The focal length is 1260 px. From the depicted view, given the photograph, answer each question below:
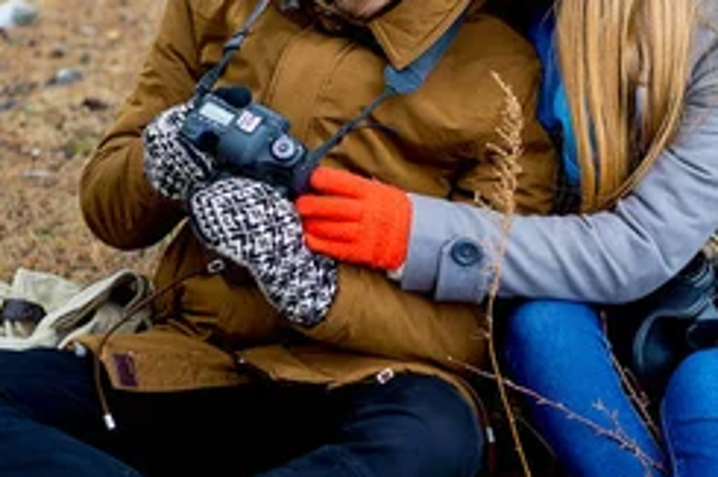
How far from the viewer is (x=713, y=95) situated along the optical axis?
253 centimetres

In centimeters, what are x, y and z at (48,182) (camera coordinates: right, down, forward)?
(-102, -19, 424)

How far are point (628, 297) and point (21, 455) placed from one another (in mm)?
1192

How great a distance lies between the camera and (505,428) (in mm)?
2772

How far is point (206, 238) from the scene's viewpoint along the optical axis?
239cm

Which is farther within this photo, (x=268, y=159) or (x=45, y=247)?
(x=45, y=247)

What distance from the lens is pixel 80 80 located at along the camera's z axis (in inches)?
203

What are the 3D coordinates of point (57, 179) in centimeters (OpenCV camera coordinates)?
(-100, -20, 427)

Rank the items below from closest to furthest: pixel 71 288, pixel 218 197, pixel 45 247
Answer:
pixel 218 197 → pixel 71 288 → pixel 45 247

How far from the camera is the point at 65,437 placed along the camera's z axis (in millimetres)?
2384

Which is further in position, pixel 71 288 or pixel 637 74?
pixel 71 288

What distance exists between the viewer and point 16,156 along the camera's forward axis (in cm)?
441

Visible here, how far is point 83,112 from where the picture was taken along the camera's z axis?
15.9 feet

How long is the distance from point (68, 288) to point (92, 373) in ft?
1.30

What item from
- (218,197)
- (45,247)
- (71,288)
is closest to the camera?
(218,197)

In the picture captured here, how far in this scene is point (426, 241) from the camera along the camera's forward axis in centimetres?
244

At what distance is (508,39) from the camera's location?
2690 mm

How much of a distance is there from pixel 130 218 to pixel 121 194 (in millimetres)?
60

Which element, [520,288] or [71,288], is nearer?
[520,288]

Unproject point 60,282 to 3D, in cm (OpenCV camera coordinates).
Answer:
(-69, 10, 301)

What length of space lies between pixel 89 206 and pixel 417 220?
29.9 inches

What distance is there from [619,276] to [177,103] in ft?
3.39

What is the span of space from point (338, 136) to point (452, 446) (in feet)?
2.17
